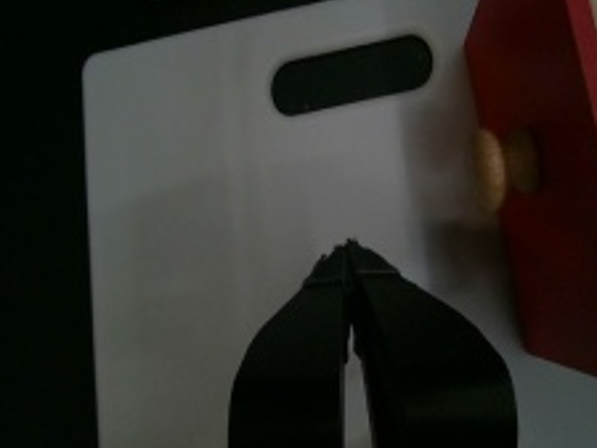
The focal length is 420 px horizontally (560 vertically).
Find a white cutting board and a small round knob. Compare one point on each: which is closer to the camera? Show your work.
White cutting board: at (210, 205), depth ~ 21.1 cm
Small round knob: at (502, 165), depth ~ 14.1 cm
Comparison: 14.1 < 21.1
Answer: small round knob
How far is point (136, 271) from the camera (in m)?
0.21
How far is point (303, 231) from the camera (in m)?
0.20
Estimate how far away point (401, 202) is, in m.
0.20
